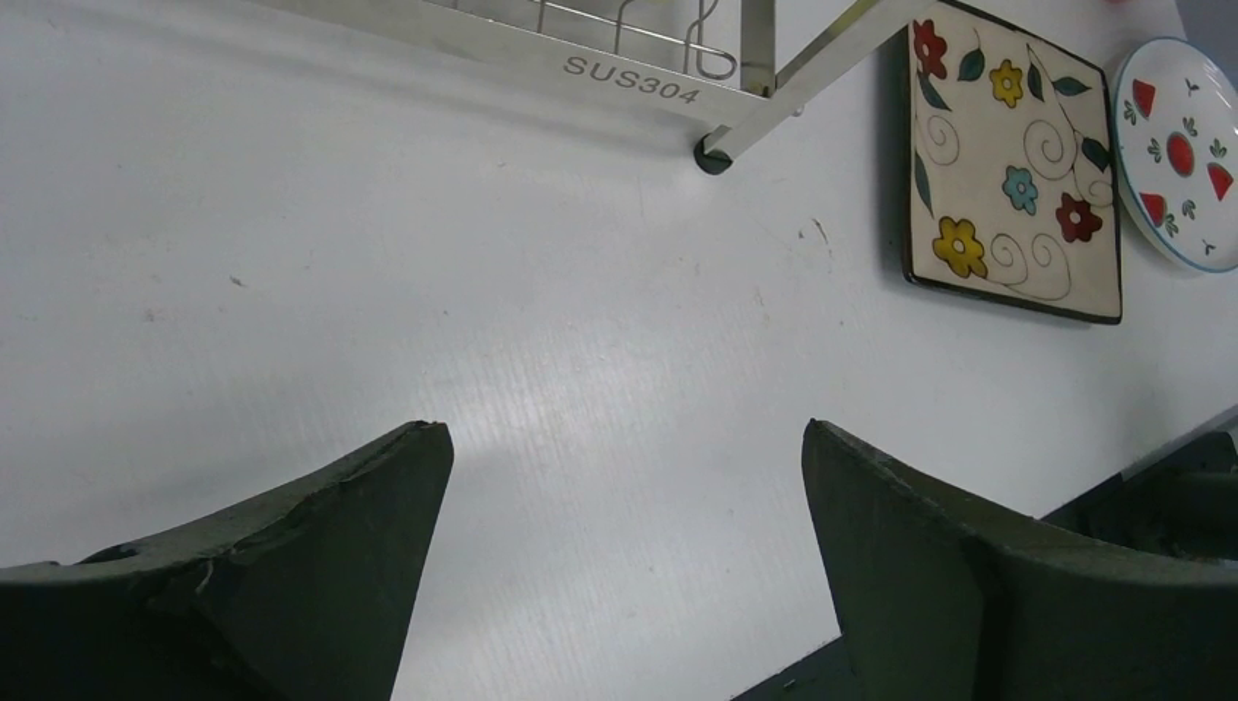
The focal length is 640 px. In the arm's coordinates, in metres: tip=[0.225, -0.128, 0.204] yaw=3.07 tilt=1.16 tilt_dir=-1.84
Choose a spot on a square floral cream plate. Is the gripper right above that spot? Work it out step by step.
Square floral cream plate: pixel (1012, 240)
Spot straight below the gripper: (479, 473)
Error right in the picture ≈ 0.357 m
Error up in the picture ≈ 0.171 m
Picture right, in the arm's axes = (cos(yaw), sin(yaw)) = (cos(3.07), sin(3.07)) = (-0.997, 0.072)
Picture up, in the arm's axes = (-sin(yaw), cos(yaw)) = (-0.072, -0.997)
Move = error right × picture right + error up × picture up = 0.357 × (-0.997, 0.072) + 0.171 × (-0.072, -0.997) = (-0.368, -0.145) m
Goal = tip + move = (0.225, -0.128) + (-0.368, -0.145) = (-0.143, -0.273) m
Distance to move = √((-0.368)² + (-0.145)²) = 0.396 m
Lined up (within 0.02 m)? 0.396 ≥ 0.02, so no
